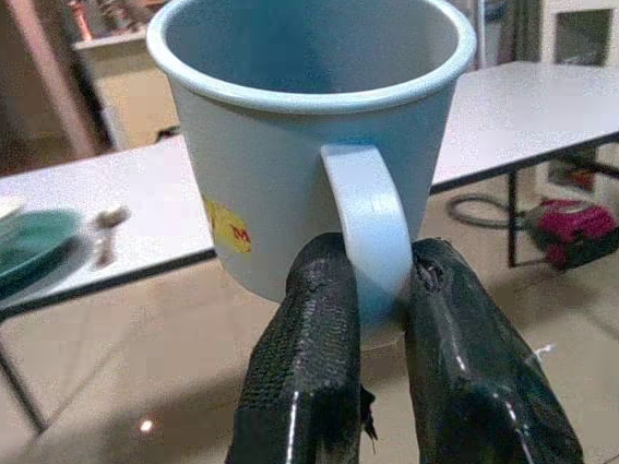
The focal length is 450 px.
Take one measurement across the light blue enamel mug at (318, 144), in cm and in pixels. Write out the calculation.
Actual size ≈ 6.6 cm
Edge pixels: (176, 105), (431, 175)
Size in pixels = √((431 − 176)² + (175 − 105)²) = 264 px
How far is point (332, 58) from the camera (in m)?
0.147
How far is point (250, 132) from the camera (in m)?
0.090
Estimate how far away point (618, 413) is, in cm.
91.8
